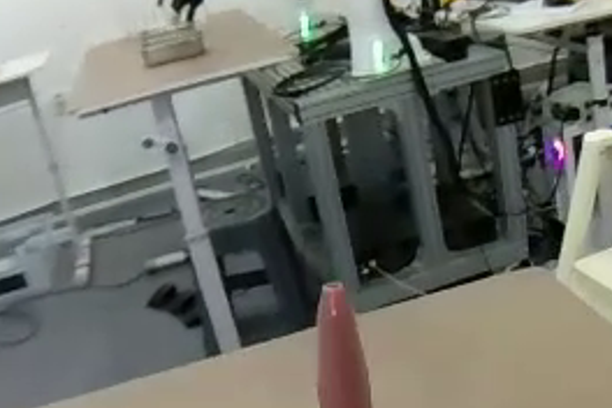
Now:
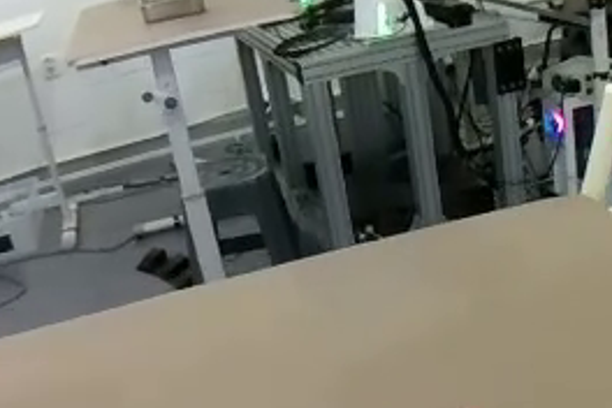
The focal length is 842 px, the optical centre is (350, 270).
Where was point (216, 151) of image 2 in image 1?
[227, 182]
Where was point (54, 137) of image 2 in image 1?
[66, 173]
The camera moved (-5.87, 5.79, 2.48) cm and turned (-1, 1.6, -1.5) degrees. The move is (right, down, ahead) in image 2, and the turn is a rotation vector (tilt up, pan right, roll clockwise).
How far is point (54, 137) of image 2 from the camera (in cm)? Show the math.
Same point in image 1: (66, 173)
Lens distortion: too large to triangulate
Depth by eye ≈ 403.2 cm
